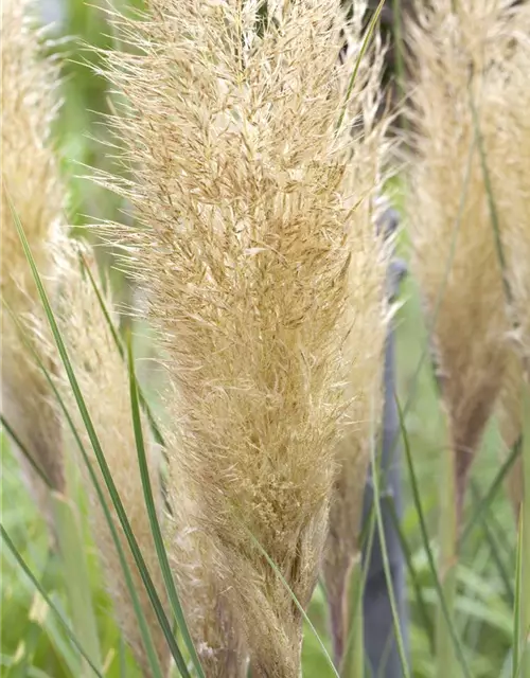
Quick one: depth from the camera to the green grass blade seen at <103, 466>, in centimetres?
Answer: 73.0 cm.
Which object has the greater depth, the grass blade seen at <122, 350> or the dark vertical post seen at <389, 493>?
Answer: The dark vertical post.
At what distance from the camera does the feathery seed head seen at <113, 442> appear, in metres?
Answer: 0.848 m.
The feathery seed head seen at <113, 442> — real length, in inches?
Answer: 12.1 in.
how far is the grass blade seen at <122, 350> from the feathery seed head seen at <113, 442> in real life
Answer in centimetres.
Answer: 7.1 cm.
